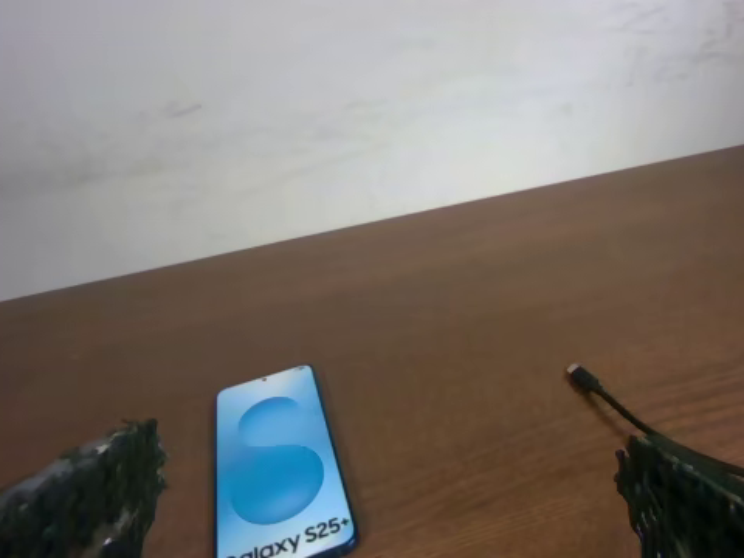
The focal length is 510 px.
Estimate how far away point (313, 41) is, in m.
0.538
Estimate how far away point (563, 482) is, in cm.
28.4
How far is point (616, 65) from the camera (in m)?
0.633
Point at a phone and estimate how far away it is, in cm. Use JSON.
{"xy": [284, 510], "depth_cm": 28.4}
